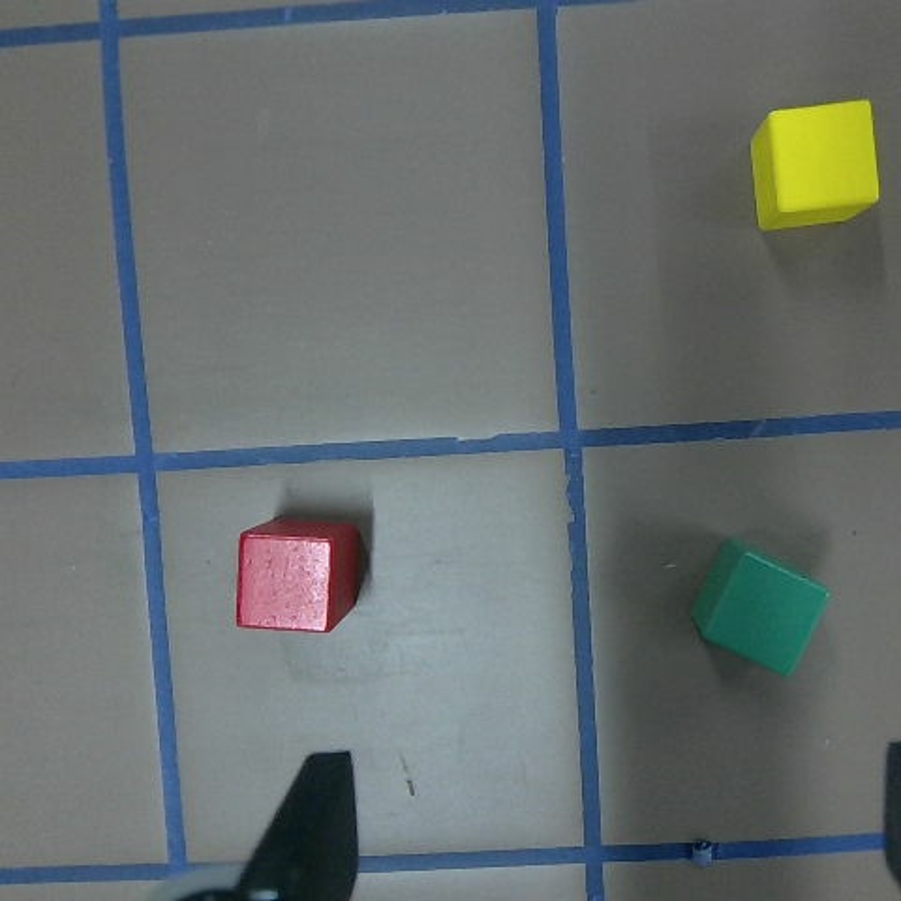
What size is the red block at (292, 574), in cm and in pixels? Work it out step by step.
True size ~ 6.7 cm
Edges: (239, 571), (361, 578)
Size in the image = sqrt((361 - 239)**2 + (578 - 571)**2) = 122 px
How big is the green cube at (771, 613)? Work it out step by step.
True size ~ 5.8 cm
Edges: (706, 583), (812, 632)
Size in the image = sqrt((812 - 706)**2 + (632 - 583)**2) = 117 px
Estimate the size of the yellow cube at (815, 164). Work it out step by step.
True size ~ 5.9 cm
Edges: (754, 172), (875, 157)
Size in the image = sqrt((875 - 754)**2 + (172 - 157)**2) = 122 px
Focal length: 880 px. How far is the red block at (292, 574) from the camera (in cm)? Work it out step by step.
Distance = focal length * true size / size in the image = 880 * 6.7 / 122 = 48.3 cm
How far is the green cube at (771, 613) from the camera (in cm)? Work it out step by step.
Distance = focal length * true size / size in the image = 880 * 5.8 / 117 = 43.6 cm
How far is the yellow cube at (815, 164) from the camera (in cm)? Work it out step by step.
Distance = focal length * true size / size in the image = 880 * 5.9 / 122 = 42.6 cm
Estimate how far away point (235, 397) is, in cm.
48.6
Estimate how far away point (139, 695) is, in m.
0.509
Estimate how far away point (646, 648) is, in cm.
49.9
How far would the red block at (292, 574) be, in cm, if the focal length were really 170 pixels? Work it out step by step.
Distance = focal length * true size / size in the image = 170 * 6.7 / 122 = 9.3 cm
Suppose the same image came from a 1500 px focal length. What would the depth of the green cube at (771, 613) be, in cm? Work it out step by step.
Distance = focal length * true size / size in the image = 1500 * 5.8 / 117 = 74.4 cm
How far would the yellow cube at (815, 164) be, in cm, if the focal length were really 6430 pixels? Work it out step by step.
Distance = focal length * true size / size in the image = 6430 * 5.9 / 122 = 311.0 cm
